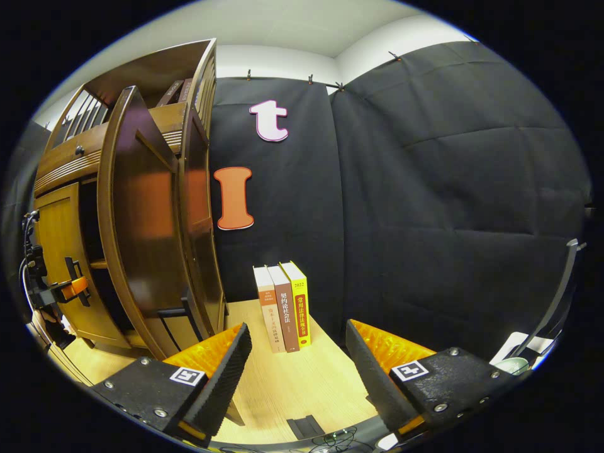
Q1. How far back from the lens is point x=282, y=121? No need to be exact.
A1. Approximately 98 cm.

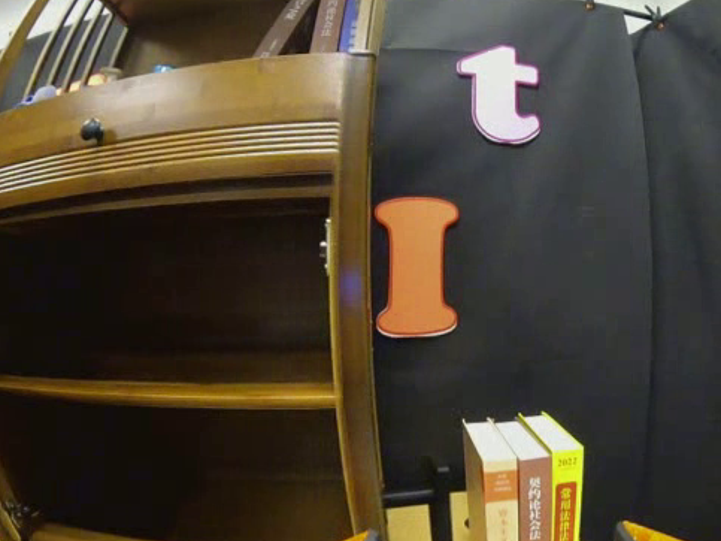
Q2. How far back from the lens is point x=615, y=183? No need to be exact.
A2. Approximately 105 cm.

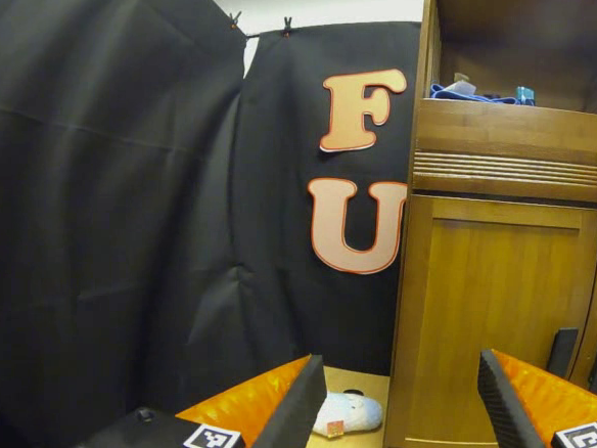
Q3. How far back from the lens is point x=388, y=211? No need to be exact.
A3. Approximately 93 cm.

